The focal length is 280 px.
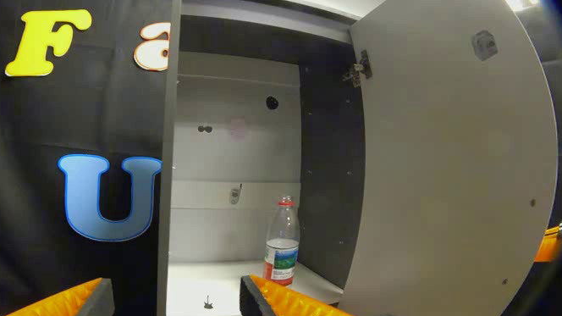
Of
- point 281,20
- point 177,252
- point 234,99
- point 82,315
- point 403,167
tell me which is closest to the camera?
point 82,315

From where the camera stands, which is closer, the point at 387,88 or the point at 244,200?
the point at 387,88

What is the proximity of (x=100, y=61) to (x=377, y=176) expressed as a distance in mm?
853

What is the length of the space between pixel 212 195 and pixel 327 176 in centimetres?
28.0

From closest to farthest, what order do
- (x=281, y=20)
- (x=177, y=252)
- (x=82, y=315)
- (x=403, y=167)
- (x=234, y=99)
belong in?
(x=82, y=315), (x=403, y=167), (x=281, y=20), (x=177, y=252), (x=234, y=99)

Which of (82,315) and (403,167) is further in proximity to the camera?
(403,167)

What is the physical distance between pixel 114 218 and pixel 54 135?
1.122 feet

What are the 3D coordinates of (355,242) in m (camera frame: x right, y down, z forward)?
(0.160, 0.183, 0.507)

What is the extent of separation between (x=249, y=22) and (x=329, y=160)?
0.373 m

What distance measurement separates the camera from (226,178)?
654 millimetres

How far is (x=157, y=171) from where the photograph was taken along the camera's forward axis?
0.725 meters

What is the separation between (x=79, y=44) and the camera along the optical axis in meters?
0.628

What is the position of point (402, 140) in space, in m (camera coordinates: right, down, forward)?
(0.207, -0.030, 0.419)

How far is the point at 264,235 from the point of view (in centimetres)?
69.6

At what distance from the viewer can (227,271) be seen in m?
0.589

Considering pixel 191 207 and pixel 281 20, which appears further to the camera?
pixel 191 207

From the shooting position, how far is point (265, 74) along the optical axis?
722 millimetres

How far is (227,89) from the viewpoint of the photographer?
670 mm

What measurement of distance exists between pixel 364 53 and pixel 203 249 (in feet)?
2.025

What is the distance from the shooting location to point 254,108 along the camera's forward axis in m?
0.700

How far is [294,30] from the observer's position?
18.98 inches

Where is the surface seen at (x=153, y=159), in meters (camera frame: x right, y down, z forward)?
(-0.367, 0.007, 0.720)

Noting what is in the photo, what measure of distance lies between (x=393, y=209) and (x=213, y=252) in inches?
17.61
